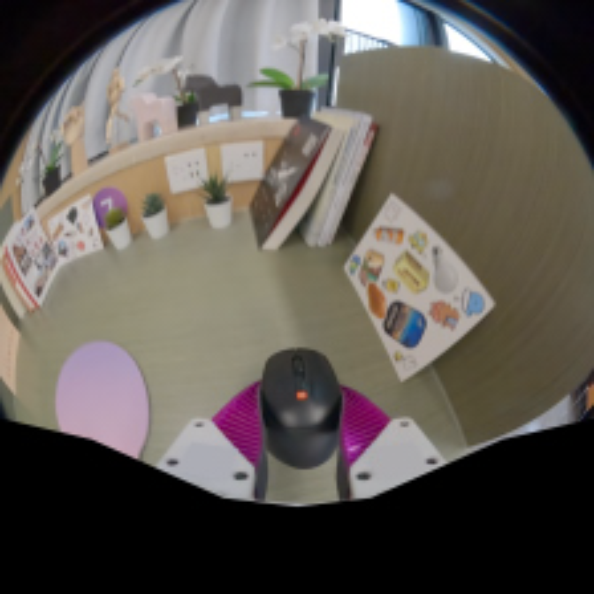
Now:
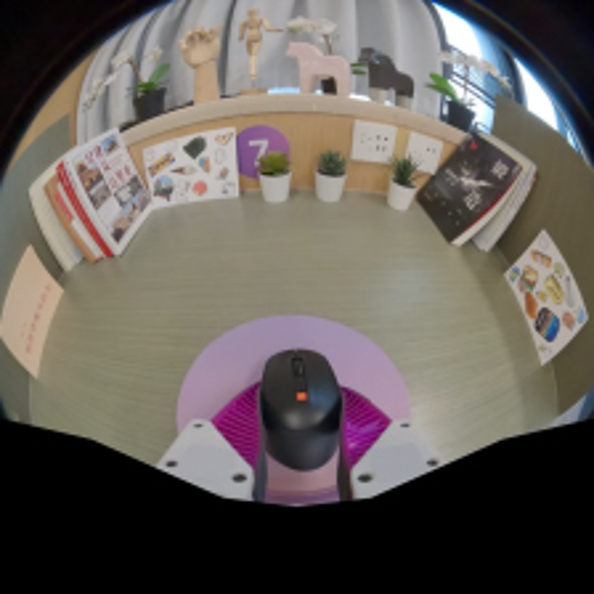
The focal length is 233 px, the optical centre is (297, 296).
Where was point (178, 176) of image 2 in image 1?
[68, 238]
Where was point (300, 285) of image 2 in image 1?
[108, 318]
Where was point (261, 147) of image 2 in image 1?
[108, 204]
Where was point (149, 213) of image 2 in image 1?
[57, 269]
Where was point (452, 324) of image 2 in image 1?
[213, 341]
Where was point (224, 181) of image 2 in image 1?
[92, 237]
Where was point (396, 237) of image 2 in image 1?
[197, 259]
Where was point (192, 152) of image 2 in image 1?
[71, 219]
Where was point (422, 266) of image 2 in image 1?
[207, 284]
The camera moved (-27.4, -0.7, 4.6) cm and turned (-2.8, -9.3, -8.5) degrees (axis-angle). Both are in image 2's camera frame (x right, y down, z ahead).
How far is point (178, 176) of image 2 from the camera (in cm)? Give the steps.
Match in image 1: (68, 238)
Lens distortion: too large to triangulate
Depth by eye: about 39.1 cm
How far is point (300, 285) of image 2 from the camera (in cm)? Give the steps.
Match in image 1: (108, 318)
Lens distortion: too large to triangulate
Depth by eye: about 29.4 cm
